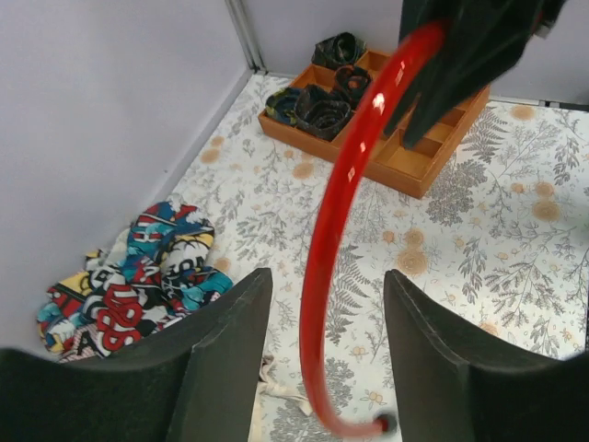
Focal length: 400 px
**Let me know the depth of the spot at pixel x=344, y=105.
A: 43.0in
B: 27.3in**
B

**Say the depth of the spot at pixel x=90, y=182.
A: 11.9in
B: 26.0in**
B

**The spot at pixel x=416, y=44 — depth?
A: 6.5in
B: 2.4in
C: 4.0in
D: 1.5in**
A

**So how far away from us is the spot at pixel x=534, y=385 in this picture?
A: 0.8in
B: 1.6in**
B

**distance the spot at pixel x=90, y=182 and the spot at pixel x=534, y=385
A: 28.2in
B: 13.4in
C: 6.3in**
A

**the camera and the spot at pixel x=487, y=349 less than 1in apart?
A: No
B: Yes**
A

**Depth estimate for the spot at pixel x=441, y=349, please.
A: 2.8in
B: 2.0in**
A

